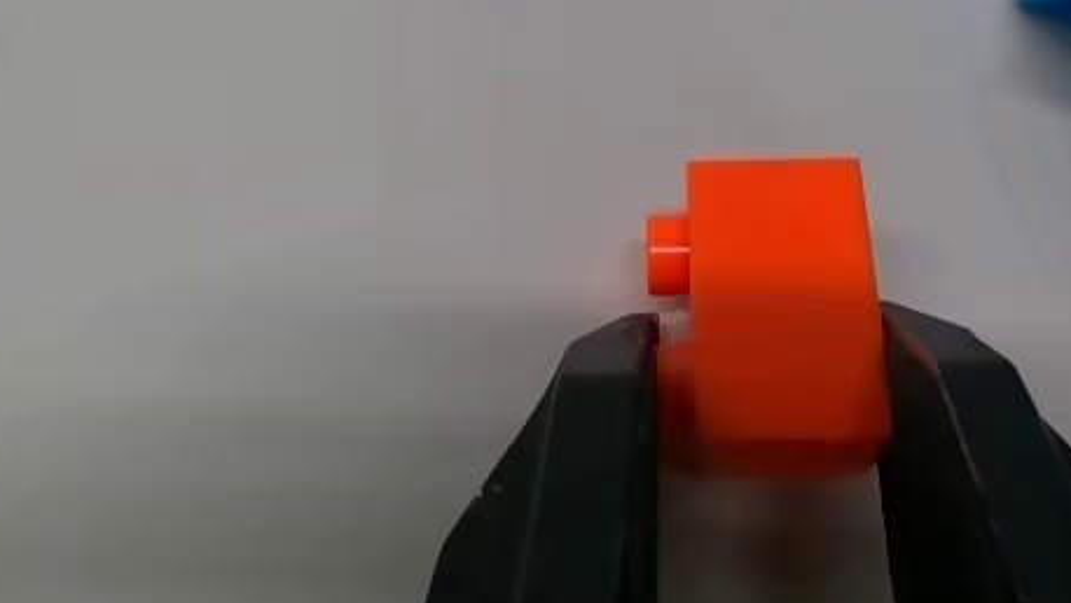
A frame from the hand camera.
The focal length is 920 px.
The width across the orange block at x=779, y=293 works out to 2 centimeters.
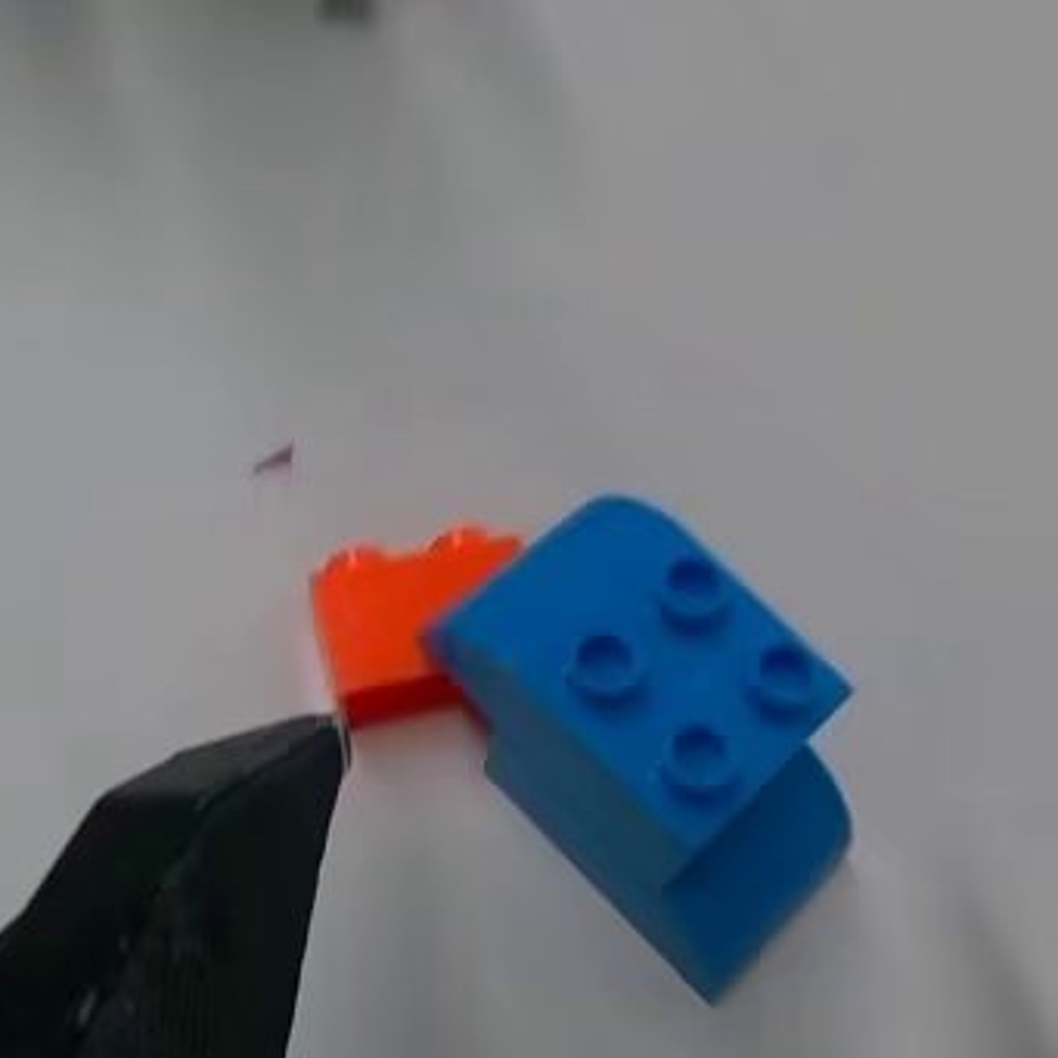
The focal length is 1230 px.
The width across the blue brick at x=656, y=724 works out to 6 centimeters.
